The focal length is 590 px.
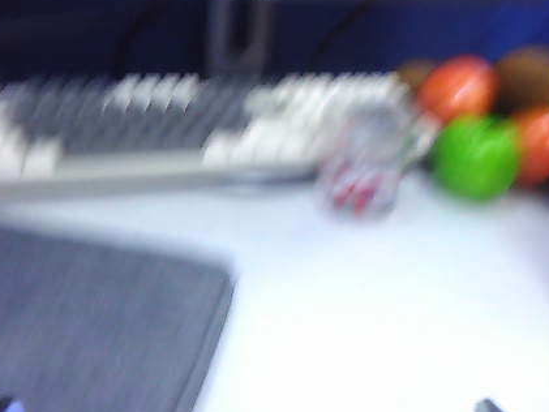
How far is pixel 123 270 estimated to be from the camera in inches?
15.14

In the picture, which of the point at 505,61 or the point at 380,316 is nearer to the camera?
the point at 380,316

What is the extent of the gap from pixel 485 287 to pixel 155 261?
241mm

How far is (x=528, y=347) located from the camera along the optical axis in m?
0.386

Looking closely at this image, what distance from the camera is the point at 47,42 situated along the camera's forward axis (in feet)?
2.009

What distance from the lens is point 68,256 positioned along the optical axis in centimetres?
39.4

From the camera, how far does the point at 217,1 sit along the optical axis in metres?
0.588

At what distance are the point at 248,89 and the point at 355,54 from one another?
16.7 centimetres

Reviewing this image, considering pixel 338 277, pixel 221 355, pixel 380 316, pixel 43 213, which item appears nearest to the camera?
pixel 221 355

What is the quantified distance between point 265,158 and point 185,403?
273mm

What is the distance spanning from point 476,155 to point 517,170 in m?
0.067

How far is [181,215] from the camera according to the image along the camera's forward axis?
498 millimetres

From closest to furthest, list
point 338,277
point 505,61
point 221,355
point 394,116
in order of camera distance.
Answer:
point 221,355 < point 338,277 < point 394,116 < point 505,61

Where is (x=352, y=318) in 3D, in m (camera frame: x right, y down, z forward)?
(0.052, 0.075, 0.399)

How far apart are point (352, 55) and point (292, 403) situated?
0.489m

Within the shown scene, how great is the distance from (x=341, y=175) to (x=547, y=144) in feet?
0.712

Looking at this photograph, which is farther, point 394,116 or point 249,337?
point 394,116

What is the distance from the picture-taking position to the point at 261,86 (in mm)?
635

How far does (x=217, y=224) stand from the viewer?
49.0cm

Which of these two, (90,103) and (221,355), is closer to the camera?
(221,355)

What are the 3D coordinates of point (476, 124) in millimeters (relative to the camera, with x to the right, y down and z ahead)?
(192, -77, 552)

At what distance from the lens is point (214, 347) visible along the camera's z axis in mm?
352

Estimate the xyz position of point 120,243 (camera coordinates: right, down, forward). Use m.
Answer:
(-0.104, 0.025, 0.411)
